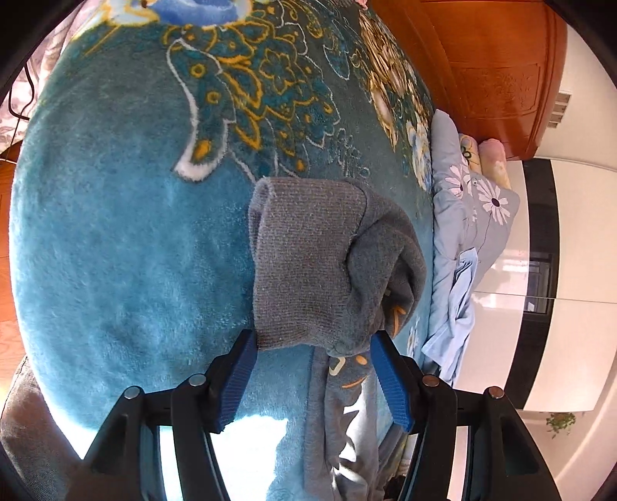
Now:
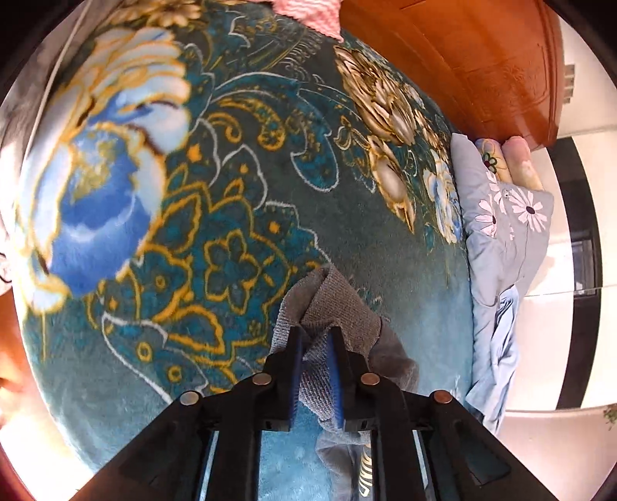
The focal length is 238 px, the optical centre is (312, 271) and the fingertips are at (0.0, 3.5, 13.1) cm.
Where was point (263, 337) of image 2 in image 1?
[288, 119]
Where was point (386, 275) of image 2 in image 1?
[373, 158]
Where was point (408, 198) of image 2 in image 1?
[393, 126]
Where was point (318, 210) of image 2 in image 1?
[335, 82]
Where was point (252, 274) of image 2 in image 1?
[291, 80]
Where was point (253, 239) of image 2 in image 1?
[295, 65]
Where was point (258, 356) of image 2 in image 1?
[281, 129]
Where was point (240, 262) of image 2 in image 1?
[285, 69]
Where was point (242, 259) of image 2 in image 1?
[286, 69]
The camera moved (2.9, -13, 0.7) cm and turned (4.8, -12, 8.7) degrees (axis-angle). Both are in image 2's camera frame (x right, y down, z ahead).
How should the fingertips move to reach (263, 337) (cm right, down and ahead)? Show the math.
Same point in image 1: (288, 119)
Lens distortion: too large to triangulate
Estimated depth ≈ 13.9 cm
Right of the camera ≈ -3.0 cm
Down from the camera ≈ 4.0 cm
Offset = (right, down, depth) - fingertips = (-3.0, 4.0, 13.9) - (0.0, 3.5, 13.1) = (-3.0, 0.5, 0.8) cm
Would the fingertips close on that exact spot? maybe
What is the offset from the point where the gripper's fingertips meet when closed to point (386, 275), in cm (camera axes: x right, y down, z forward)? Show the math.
Same point in image 1: (373, 158)
Lens distortion: too large to triangulate
Estimated depth ≈ 23.7 cm
Right of the camera ≈ 7.6 cm
Down from the camera ≈ 0.4 cm
Offset = (right, down, depth) - fingertips = (7.6, 0.4, 23.7) - (0.0, 3.5, 13.1) = (7.6, -3.1, 10.6) cm
Would the fingertips close on that exact spot? no
